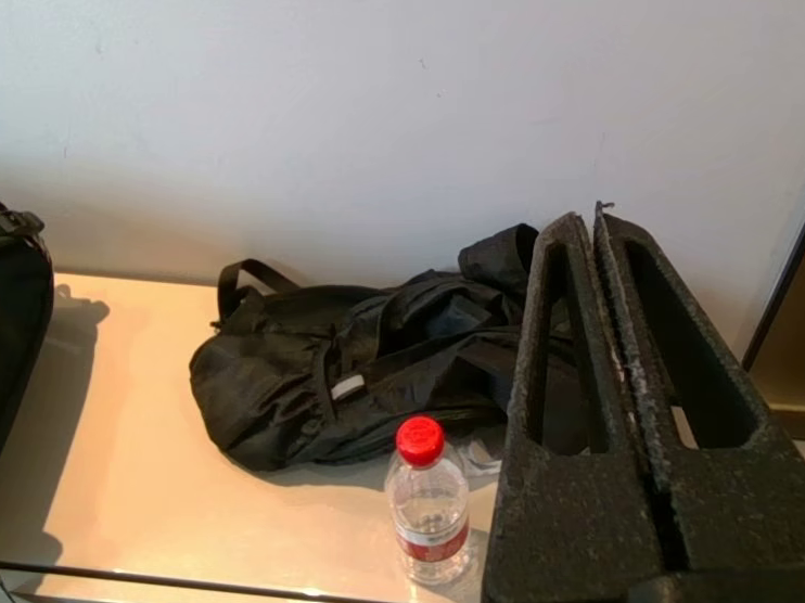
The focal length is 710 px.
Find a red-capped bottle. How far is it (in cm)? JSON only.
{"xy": [426, 483], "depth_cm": 51.6}
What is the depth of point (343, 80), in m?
0.657
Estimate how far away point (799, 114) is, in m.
0.627
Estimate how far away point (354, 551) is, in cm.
66.1
